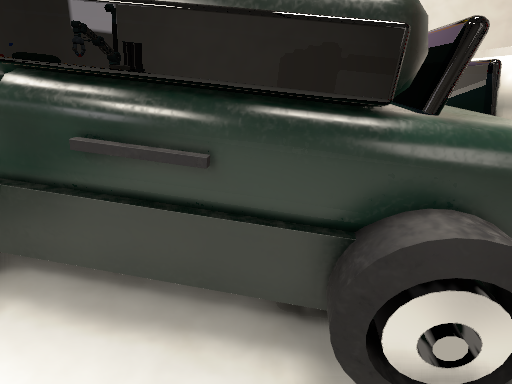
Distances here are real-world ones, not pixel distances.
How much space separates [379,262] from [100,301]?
4.082 feet

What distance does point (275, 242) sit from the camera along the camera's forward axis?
1.127 meters

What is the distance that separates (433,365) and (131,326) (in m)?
1.146

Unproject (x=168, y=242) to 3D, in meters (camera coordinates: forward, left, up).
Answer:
(1.194, 0.341, -0.197)

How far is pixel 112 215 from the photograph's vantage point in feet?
3.893

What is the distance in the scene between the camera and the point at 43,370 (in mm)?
1095

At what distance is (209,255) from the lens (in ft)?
3.900

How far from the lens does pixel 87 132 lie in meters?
1.110

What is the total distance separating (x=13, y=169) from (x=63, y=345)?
2.367 feet

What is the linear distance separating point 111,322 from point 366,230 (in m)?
1.124

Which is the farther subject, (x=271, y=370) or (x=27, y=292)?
(x=27, y=292)

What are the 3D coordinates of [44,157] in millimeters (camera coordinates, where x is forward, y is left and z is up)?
(1172, 809, 132)

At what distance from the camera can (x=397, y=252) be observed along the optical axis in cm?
88.5

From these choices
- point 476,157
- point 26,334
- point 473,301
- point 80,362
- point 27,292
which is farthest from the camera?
point 27,292

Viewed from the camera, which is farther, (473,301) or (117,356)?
(117,356)

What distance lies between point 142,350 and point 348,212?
0.960 meters

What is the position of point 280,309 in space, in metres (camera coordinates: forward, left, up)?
(1.492, -0.119, -0.572)

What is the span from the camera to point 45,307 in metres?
1.361

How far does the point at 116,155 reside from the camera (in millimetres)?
1070

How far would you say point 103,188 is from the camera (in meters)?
1.200

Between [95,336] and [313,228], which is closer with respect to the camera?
[313,228]

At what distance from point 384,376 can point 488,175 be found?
0.742 m

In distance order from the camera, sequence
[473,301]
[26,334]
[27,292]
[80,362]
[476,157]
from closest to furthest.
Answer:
1. [473,301]
2. [476,157]
3. [80,362]
4. [26,334]
5. [27,292]
